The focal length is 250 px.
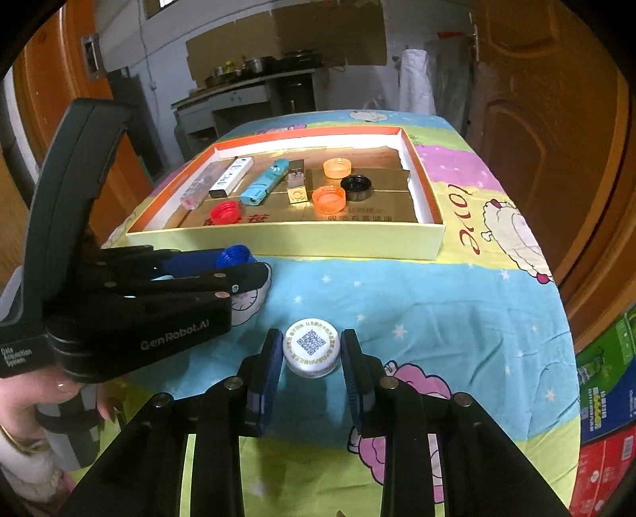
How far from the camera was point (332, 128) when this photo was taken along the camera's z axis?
30.8cm

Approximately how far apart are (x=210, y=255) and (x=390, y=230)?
0.434 ft

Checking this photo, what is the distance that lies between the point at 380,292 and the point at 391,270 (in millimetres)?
21

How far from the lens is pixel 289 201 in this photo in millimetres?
234

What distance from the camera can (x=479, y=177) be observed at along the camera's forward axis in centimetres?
24.7

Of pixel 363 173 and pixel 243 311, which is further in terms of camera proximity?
pixel 363 173

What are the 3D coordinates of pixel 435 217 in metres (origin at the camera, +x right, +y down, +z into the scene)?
(0.090, -0.040, 0.164)

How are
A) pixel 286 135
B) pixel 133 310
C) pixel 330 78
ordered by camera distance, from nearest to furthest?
1. pixel 133 310
2. pixel 286 135
3. pixel 330 78

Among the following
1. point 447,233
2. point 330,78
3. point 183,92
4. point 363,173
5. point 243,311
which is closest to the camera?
point 243,311

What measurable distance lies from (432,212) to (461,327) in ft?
0.297

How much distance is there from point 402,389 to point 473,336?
9.2cm

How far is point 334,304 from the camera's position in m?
0.157

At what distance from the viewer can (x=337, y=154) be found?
1.004ft

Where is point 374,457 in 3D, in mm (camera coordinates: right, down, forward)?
(30, 92, 93)

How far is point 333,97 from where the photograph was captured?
168.6cm

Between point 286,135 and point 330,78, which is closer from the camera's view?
point 286,135

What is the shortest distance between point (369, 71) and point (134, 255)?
2.176 meters

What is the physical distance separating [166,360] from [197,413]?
0.107 metres

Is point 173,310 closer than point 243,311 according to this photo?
Yes

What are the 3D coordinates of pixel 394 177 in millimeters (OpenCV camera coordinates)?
(88, -103, 244)

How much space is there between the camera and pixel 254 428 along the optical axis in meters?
0.061

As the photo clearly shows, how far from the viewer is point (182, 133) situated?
1.771m

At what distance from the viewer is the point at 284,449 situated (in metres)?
0.101
